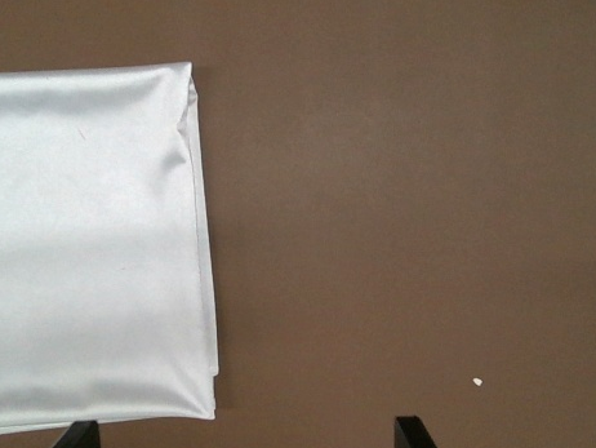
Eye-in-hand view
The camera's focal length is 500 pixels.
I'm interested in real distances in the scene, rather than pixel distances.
Between point (x=97, y=415) and point (x=301, y=129), the distance is 35 centimeters.
From point (x=365, y=196) to point (x=449, y=91) it is 14 centimeters.
Point (x=62, y=52) and point (x=337, y=40) are 27 centimeters apart.
